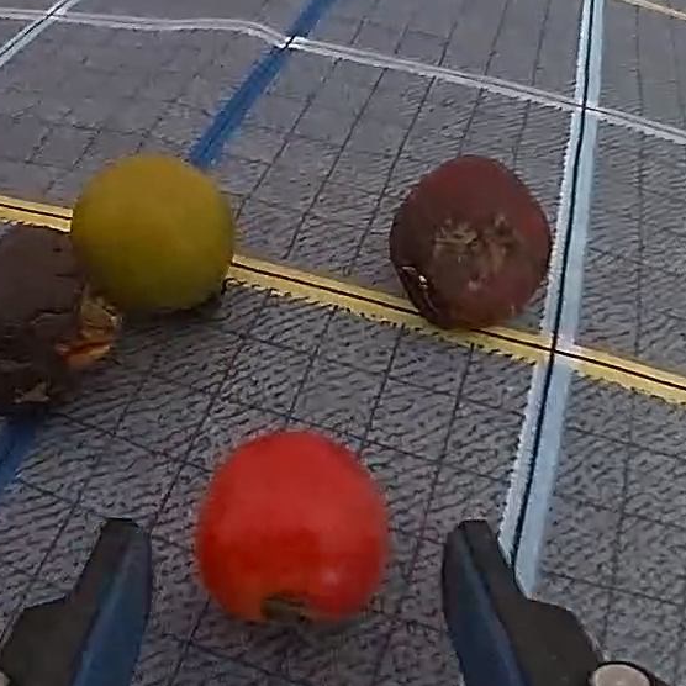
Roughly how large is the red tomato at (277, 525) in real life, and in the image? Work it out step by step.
Actual span ≈ 2.9 cm
Opposite edges: (198, 525), (386, 525)
Apparent span = 386 − 198 = 188 px
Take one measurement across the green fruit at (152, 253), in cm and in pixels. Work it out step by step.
Actual span ≈ 3.4 cm
Opposite edges: (152, 154), (152, 312)
Apparent span = 312 − 154 = 158 px
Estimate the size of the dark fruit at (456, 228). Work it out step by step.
Actual span ≈ 3.6 cm
Opposite edges: (421, 180), (518, 311)
Apparent span = √((518 − 421)² + (311 − 180)²) = 163 px
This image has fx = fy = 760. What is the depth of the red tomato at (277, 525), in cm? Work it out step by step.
Depth = focal length × actual span / apparent span = 760 × 2.9 / 188 = 11.7 cm
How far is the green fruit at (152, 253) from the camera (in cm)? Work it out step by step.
Depth = focal length × actual span / apparent span = 760 × 3.4 / 158 = 16.4 cm
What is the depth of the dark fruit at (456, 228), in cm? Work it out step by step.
Depth = focal length × actual span / apparent span = 760 × 3.6 / 163 = 16.8 cm
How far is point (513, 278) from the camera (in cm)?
15.8
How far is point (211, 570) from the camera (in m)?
0.115
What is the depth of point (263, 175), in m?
0.203
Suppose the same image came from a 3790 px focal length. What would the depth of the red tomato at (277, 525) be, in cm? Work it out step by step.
Depth = focal length × actual span / apparent span = 3790 × 2.9 / 188 = 58.5 cm
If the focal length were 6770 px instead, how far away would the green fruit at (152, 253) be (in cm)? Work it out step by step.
Depth = focal length × actual span / apparent span = 6770 × 3.4 / 158 = 145.7 cm
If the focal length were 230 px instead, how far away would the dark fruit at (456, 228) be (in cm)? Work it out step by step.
Depth = focal length × actual span / apparent span = 230 × 3.6 / 163 = 5.1 cm
